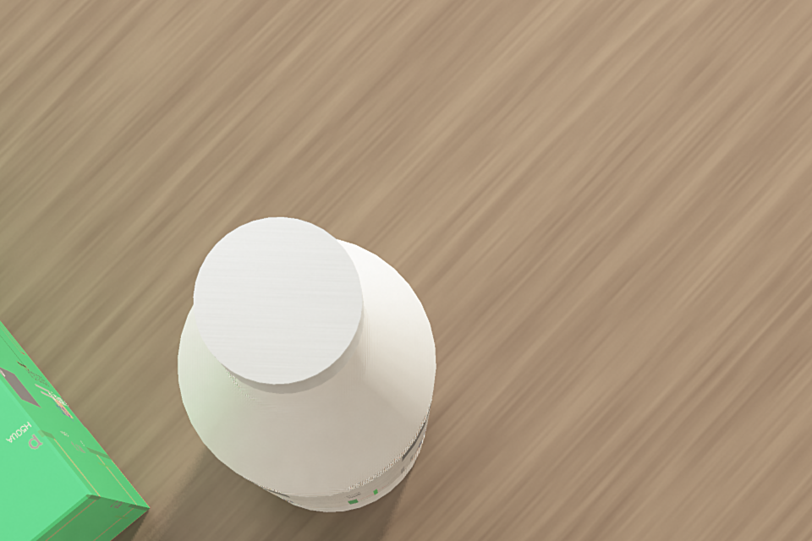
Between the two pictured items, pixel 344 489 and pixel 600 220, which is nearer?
pixel 344 489

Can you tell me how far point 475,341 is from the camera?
1.733 feet

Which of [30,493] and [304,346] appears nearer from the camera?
[304,346]

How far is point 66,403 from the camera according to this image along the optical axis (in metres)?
0.52

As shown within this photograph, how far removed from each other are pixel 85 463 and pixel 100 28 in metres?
0.16

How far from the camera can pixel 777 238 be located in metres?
0.53

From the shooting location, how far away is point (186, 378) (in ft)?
1.25

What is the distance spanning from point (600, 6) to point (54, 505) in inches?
9.71

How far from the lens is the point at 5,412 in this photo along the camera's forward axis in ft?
1.39

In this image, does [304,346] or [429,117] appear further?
[429,117]

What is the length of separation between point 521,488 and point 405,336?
0.536ft

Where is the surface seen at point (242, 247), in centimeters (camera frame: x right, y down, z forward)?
(-2.9, -0.4, 29.8)

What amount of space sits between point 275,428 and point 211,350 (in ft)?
0.20

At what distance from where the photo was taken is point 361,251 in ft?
1.28

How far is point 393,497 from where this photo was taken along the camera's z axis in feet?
1.70

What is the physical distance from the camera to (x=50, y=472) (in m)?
0.42

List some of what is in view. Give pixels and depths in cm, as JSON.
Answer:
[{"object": "bottle", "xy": [307, 365], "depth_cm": 29.4}]

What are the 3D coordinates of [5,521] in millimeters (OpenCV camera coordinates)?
(-100, 63, 418)
